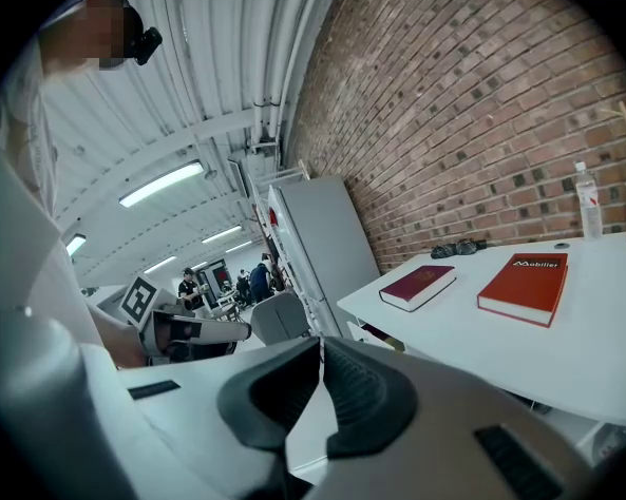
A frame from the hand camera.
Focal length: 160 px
Point x=266, y=342 has a depth from the camera of 41 inches.
Of point x=287, y=122 and point x=378, y=148, the more remote from the camera is point x=287, y=122.
The range from the camera to point x=414, y=274 is 20 inches.
The camera's distance to point x=194, y=255 comes out to 136 inches.
